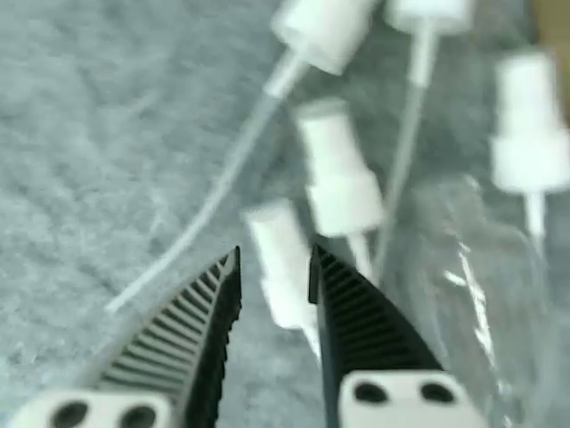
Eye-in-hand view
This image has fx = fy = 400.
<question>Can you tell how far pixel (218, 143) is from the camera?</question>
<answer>14.5 centimetres</answer>
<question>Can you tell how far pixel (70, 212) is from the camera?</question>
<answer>15.0 centimetres</answer>
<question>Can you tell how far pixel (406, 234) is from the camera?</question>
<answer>14.8 centimetres</answer>
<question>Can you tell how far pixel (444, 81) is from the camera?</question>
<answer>13.9 centimetres</answer>
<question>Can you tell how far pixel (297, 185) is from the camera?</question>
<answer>14.6 centimetres</answer>
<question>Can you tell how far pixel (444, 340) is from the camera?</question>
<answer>15.3 centimetres</answer>
